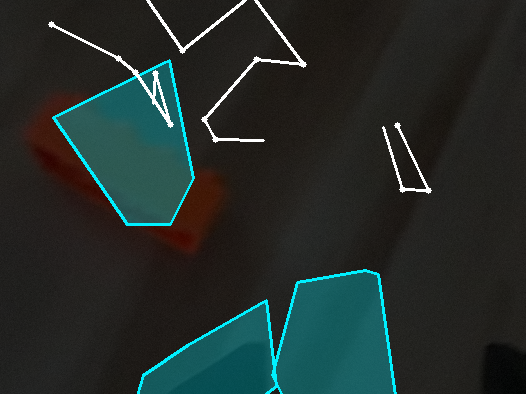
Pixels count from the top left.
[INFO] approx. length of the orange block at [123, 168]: 6.6 cm
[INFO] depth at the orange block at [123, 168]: 18.8 cm
